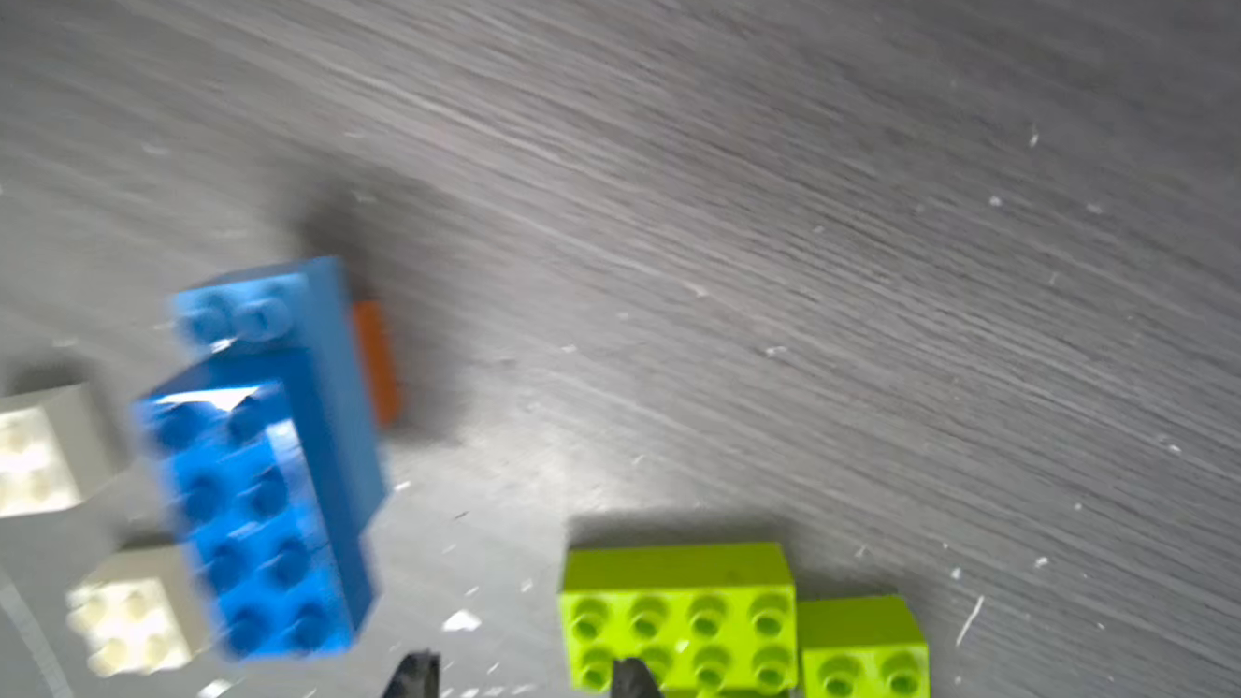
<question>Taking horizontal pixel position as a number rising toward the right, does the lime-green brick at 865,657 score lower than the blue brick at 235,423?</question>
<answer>no</answer>
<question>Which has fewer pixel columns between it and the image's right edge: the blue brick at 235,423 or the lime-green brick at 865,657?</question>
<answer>the lime-green brick</answer>
